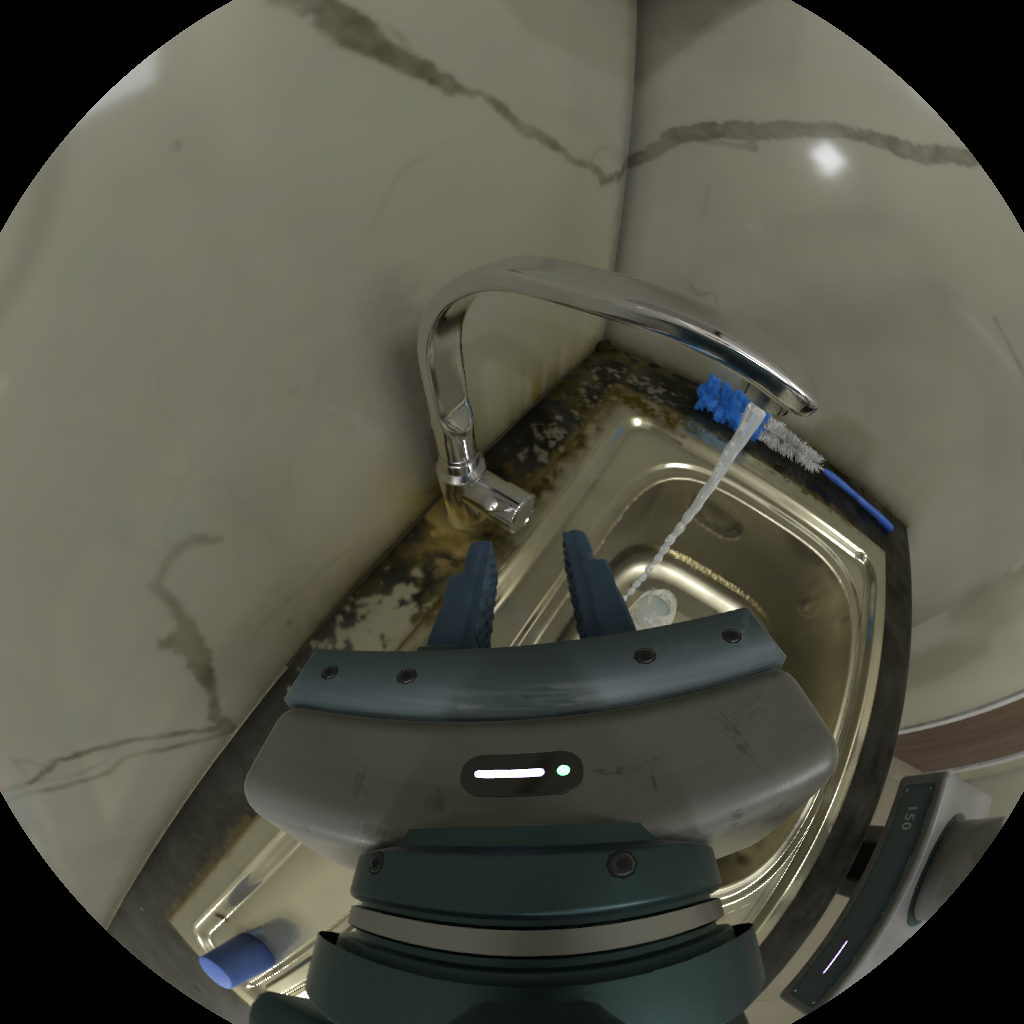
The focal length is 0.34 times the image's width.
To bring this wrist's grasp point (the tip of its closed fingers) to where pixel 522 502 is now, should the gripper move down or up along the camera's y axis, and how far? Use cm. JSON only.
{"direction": "up", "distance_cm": 2.7}

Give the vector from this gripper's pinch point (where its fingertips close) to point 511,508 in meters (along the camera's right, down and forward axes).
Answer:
(-0.008, -0.022, 0.095)

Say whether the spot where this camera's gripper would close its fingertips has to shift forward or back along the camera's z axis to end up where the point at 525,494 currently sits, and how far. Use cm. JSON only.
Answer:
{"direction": "forward", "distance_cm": 10.3}

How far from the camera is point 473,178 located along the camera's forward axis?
0.516 ft

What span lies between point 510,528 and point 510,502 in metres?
0.021

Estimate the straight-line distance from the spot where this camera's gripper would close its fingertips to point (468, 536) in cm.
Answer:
16.7

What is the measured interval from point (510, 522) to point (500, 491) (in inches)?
0.98

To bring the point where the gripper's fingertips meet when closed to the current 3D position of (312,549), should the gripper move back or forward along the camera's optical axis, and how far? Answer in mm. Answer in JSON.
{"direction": "forward", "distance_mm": 64}

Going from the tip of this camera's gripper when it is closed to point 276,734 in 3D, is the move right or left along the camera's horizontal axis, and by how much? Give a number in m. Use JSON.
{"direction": "left", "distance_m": 0.056}

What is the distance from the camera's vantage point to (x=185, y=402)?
105mm

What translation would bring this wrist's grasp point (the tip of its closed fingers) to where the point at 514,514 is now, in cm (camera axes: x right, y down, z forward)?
(-0.6, -1.8, 9.7)

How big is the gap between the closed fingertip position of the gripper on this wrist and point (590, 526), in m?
0.186

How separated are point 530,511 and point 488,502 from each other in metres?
0.073

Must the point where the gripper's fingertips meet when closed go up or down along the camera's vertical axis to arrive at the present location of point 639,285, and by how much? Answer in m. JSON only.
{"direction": "up", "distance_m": 0.101}

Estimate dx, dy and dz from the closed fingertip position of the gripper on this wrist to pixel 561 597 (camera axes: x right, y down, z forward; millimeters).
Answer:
(36, 56, 139)

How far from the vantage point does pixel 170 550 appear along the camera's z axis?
12.4 centimetres

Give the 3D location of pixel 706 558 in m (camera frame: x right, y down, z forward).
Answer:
(0.280, 0.067, 0.450)

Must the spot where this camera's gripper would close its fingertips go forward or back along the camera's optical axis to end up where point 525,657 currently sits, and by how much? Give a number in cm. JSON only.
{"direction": "back", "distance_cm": 9.2}

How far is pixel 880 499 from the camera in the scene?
335 millimetres

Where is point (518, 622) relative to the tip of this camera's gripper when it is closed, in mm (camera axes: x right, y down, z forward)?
(-3, 73, 123)
